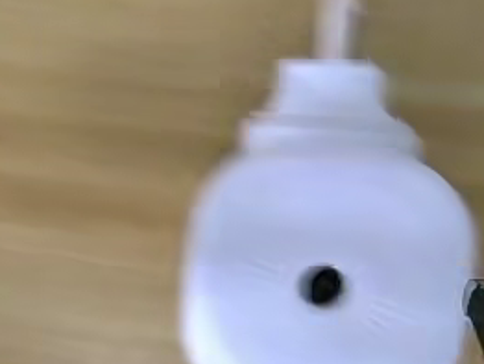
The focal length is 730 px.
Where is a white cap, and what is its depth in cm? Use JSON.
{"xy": [331, 250], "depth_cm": 12.5}
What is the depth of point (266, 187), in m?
0.129
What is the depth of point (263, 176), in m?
0.129
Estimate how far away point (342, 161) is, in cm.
12.7
